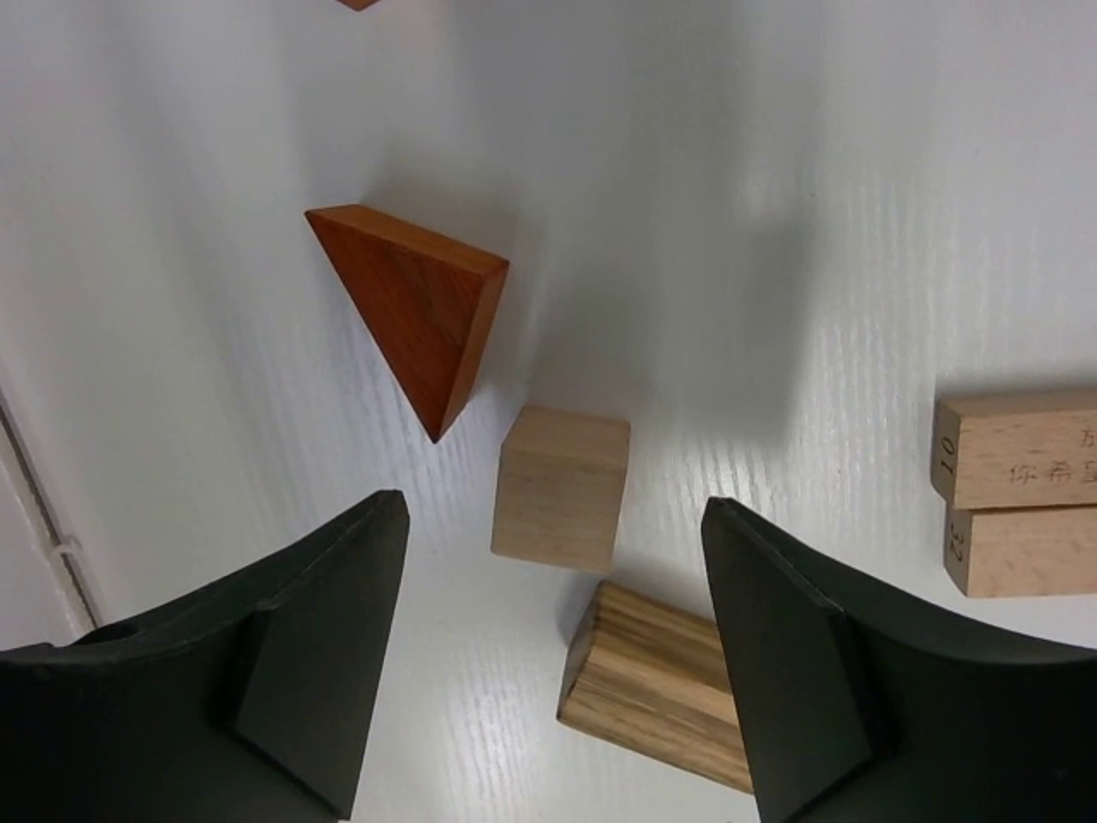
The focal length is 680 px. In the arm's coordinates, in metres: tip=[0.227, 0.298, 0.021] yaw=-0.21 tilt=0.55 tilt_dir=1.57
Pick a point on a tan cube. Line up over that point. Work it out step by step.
Tan cube: pixel (566, 458)
Spot straight below the gripper: (553, 498)
Offset right in the picture ~ 0.003 m
Offset up in the picture ~ 0.010 m
Picture right, in the arm's axes = (cos(yaw), sin(yaw)) = (cos(-0.21), sin(-0.21)) = (0.978, -0.208)
Picture up, in the arm's axes = (-sin(yaw), cos(yaw)) = (0.208, 0.978)
Move = offset right * picture right + offset up * picture up = 0.003 * (0.978, -0.208) + 0.010 * (0.208, 0.978) = (0.005, 0.009) m
Goal = tip + move = (0.227, 0.298) + (0.005, 0.009) = (0.232, 0.307) m
Distance to move = sqrt(0.005**2 + 0.009**2) = 0.010 m
Lined up already (within 0.02 m)? 0.010 < 0.02, so yes
